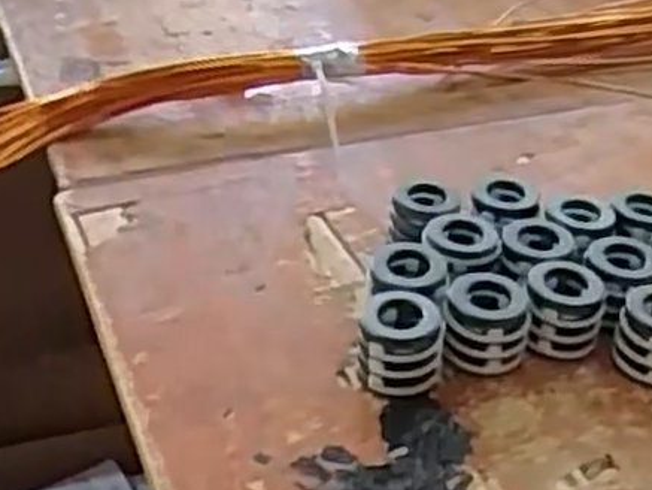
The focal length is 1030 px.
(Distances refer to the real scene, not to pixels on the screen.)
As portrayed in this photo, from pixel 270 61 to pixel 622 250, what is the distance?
368 millimetres

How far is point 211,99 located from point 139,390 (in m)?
0.347

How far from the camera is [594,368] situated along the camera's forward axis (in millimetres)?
621

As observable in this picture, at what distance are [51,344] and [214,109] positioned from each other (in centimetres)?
31.9

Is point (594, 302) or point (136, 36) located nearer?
point (594, 302)

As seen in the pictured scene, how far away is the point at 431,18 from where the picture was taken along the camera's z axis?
112.8cm

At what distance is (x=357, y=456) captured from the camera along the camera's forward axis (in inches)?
21.87

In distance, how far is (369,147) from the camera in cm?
85.2

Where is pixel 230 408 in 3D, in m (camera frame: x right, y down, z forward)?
(-0.052, 0.089, 0.583)

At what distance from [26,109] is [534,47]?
18.72 inches

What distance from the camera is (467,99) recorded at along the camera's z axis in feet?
3.159

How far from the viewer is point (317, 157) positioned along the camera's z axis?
828 mm

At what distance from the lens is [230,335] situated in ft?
2.074

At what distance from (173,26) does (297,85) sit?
216 millimetres

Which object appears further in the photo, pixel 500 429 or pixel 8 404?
pixel 8 404

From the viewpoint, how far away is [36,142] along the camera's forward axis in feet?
2.782

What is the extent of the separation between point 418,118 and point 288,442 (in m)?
0.427

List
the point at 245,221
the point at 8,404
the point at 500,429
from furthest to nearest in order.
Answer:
the point at 8,404 > the point at 245,221 > the point at 500,429

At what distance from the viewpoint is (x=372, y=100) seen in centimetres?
93.9

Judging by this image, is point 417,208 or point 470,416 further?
point 417,208

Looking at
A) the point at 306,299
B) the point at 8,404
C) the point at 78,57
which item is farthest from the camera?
the point at 8,404

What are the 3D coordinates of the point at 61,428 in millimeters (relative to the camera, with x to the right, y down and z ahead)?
(-278, 192, 1135)

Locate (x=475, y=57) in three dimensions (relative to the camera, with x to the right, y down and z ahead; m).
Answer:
(0.142, -0.178, 0.961)
